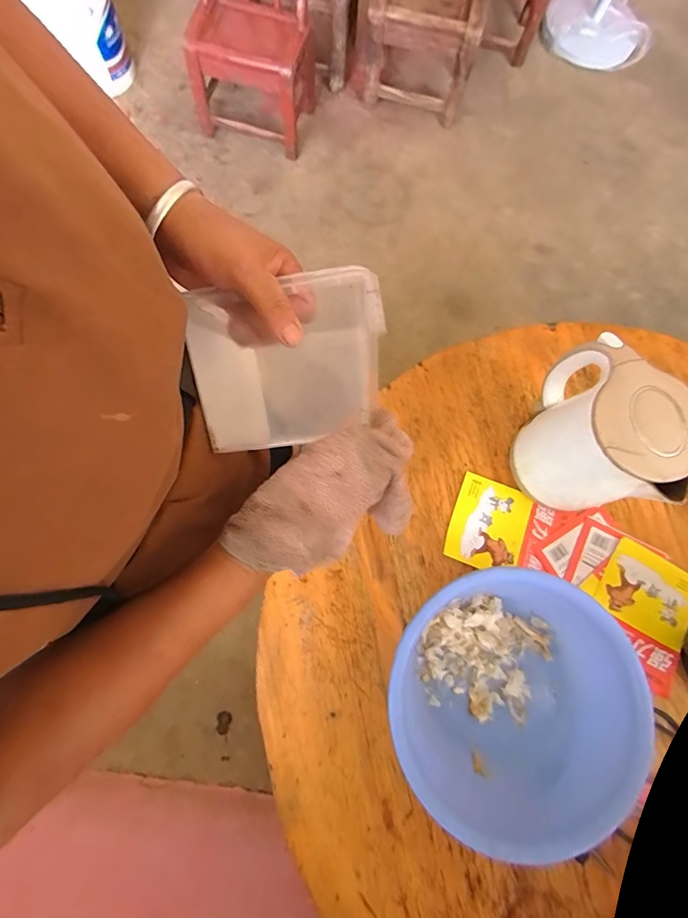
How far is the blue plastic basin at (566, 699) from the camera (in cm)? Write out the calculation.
Edges: (520, 568), (520, 866)
Physical span ≈ 41.2 cm
Span in pixels = 866 - 568 = 298 px
Focal length ≈ 410 px
Depth = focal length * physical span / span in pixels = 410 * 41.2 / 298 = 56.7 cm
